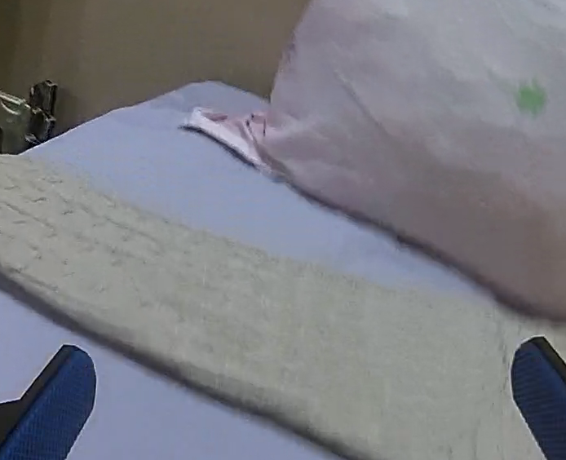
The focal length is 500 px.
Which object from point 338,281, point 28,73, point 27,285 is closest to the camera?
point 27,285

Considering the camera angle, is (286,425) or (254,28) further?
(254,28)

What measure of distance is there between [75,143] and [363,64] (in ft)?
0.727

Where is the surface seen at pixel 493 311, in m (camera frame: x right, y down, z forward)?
(0.153, 0.061, 0.341)

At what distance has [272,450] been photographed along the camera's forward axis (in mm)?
201

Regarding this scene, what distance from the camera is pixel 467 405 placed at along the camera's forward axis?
0.253 metres

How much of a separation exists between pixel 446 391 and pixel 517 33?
26.0cm

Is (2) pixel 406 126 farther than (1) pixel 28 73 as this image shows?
No

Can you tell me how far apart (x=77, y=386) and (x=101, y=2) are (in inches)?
24.55

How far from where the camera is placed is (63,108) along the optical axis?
69.8 centimetres

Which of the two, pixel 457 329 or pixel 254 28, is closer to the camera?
pixel 457 329

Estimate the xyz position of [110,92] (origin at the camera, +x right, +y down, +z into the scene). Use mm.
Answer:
(-243, -190, 656)

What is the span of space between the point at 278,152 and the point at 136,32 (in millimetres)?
336

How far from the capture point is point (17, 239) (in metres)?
0.220

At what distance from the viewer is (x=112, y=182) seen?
12.52 inches

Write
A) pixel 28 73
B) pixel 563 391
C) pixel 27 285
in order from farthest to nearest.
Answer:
pixel 28 73 > pixel 27 285 > pixel 563 391

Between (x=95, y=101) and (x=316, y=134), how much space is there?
426 mm

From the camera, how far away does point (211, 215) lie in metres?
0.327

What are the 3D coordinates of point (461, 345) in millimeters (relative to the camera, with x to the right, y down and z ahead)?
(111, 74, 297)

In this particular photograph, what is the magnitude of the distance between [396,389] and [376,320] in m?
0.050

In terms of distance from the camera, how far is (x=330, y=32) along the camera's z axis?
0.376m

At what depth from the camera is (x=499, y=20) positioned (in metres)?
0.328

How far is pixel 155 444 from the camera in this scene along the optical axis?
184mm
